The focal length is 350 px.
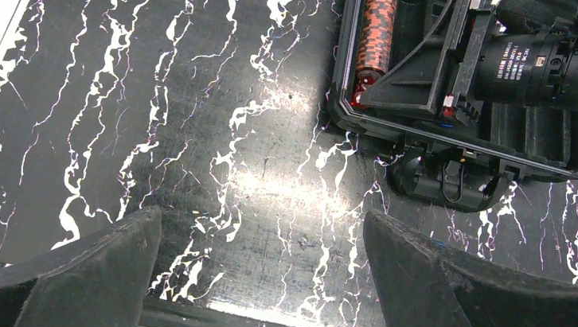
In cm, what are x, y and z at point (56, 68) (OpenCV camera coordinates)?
(-24.4, -10.0, 34.6)

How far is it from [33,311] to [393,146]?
0.407 m

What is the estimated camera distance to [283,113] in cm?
40.0

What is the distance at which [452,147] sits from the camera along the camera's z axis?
1.300ft

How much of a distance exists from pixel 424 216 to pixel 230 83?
27.8 centimetres

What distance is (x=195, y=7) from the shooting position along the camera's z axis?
0.399 m

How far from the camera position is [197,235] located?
0.349 m

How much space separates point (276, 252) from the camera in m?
0.367

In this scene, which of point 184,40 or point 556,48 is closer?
point 556,48

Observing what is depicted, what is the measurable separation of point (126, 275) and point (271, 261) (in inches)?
10.46

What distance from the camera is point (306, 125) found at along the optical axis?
0.405 metres

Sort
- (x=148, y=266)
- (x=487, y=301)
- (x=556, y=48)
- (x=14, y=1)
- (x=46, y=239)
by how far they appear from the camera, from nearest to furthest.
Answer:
(x=487, y=301)
(x=148, y=266)
(x=556, y=48)
(x=46, y=239)
(x=14, y=1)

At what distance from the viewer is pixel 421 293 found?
9.7 centimetres

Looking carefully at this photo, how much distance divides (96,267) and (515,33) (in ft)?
1.204

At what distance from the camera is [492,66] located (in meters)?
0.294

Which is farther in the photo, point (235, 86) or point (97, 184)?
point (235, 86)

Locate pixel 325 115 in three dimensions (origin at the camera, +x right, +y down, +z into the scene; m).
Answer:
(0.042, -0.056, 0.413)

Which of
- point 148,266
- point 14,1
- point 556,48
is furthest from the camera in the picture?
point 14,1

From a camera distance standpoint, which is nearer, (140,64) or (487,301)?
(487,301)

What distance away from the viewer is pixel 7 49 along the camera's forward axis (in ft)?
1.105

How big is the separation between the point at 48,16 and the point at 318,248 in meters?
0.385

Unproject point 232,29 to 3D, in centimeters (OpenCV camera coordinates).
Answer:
(-6.6, -15.7, 40.5)

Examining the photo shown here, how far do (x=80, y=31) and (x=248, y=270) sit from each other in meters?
0.314
